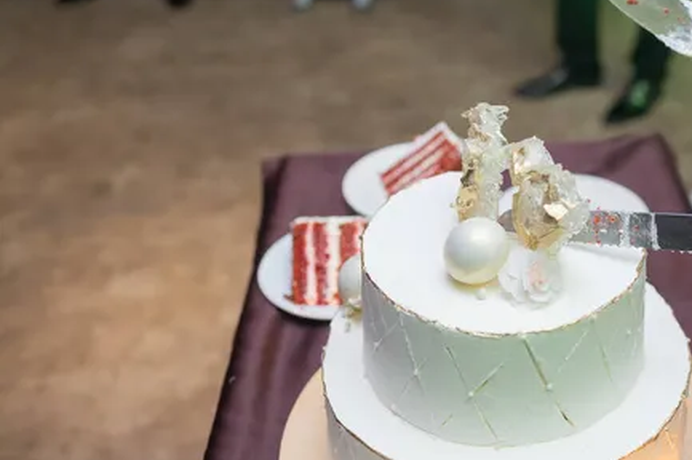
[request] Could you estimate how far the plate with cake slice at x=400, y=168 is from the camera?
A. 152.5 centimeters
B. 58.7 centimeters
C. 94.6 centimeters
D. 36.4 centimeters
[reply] A
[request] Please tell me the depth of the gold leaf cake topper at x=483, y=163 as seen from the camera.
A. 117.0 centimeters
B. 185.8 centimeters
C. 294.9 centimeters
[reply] A
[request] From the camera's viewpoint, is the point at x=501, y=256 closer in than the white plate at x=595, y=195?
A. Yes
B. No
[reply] A
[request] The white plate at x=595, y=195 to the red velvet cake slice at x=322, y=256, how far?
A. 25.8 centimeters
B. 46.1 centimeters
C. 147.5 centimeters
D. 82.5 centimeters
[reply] A
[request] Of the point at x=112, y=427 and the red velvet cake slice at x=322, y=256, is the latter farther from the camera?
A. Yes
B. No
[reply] B
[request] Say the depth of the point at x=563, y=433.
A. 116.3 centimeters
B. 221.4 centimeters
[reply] A
